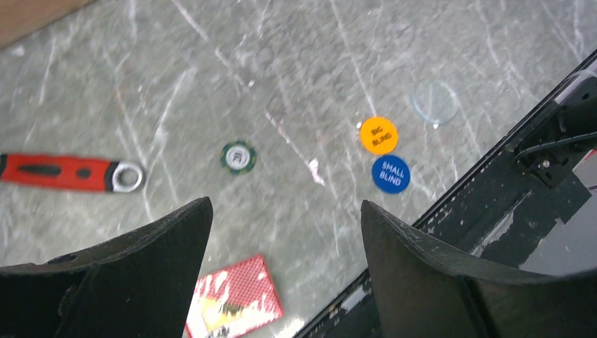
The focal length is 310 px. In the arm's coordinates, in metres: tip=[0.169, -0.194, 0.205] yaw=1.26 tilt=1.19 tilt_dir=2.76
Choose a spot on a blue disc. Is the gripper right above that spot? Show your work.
Blue disc: at (391, 172)
Going straight down, the gripper lands at: (261, 237)
Gap right in the image ≈ 0.153 m
Gap up in the image ≈ 0.081 m
Image right, in the arm's axes = (cos(yaw), sin(yaw)) = (cos(1.26), sin(1.26)) = (0.306, 0.952)
Image up, in the arm's axes = (-sin(yaw), cos(yaw)) = (-0.952, 0.306)
Move = gap right * image right + gap up * image up = 0.153 * (0.306, 0.952) + 0.081 * (-0.952, 0.306) = (-0.030, 0.170) m
Target = tip + move = (0.169, -0.194) + (-0.030, 0.170) = (0.139, -0.024) m
Length of the move = sqrt((-0.030)^2 + 0.170^2) = 0.173 m
Lined up (within 0.02 m)? 0.173 >= 0.02, so no
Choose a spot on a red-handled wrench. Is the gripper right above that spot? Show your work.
Red-handled wrench: at (69, 172)
Going straight down, the gripper lands at: (261, 237)
Gap right in the image ≈ -0.196 m
Gap up in the image ≈ 0.056 m
Image right, in the arm's axes = (cos(yaw), sin(yaw)) = (cos(1.26), sin(1.26)) = (0.306, 0.952)
Image up, in the arm's axes = (-sin(yaw), cos(yaw)) = (-0.952, 0.306)
Move = gap right * image right + gap up * image up = -0.196 * (0.306, 0.952) + 0.056 * (-0.952, 0.306) = (-0.113, -0.169) m
Target = tip + move = (0.169, -0.194) + (-0.113, -0.169) = (0.056, -0.363) m
Length of the move = sqrt((-0.113)^2 + (-0.169)^2) = 0.203 m
Lined up (within 0.02 m)? 0.203 >= 0.02, so no
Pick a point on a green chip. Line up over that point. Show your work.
Green chip: at (237, 155)
Going straight down, the gripper lands at: (261, 237)
Gap right in the image ≈ -0.031 m
Gap up in the image ≈ 0.090 m
Image right, in the arm's axes = (cos(yaw), sin(yaw)) = (cos(1.26), sin(1.26)) = (0.306, 0.952)
Image up, in the arm's axes = (-sin(yaw), cos(yaw)) = (-0.952, 0.306)
Move = gap right * image right + gap up * image up = -0.031 * (0.306, 0.952) + 0.090 * (-0.952, 0.306) = (-0.095, -0.002) m
Target = tip + move = (0.169, -0.194) + (-0.095, -0.002) = (0.074, -0.196) m
Length of the move = sqrt((-0.095)^2 + (-0.002)^2) = 0.095 m
Lined up before moving (within 0.02 m)? 0.095 >= 0.02, so no
